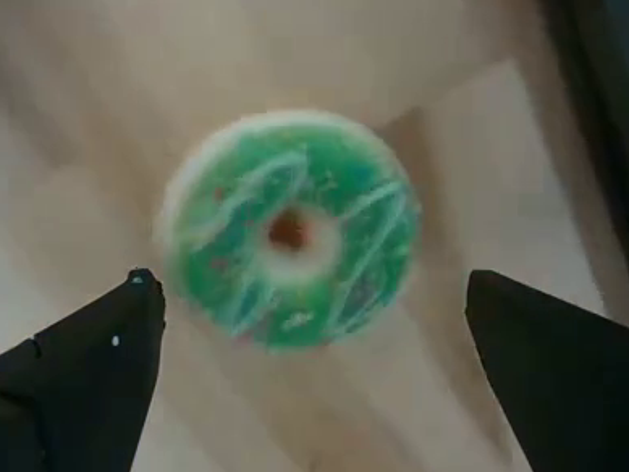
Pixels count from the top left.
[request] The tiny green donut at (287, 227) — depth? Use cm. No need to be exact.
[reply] 11 cm
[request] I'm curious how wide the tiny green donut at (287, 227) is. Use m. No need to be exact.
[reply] 0.05 m
